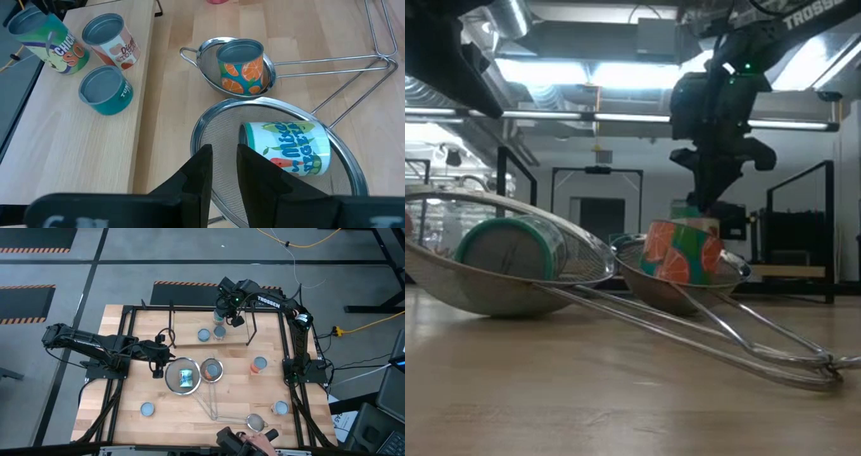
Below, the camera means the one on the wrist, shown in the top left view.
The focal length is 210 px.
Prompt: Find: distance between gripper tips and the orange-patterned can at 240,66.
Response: 7.1 inches

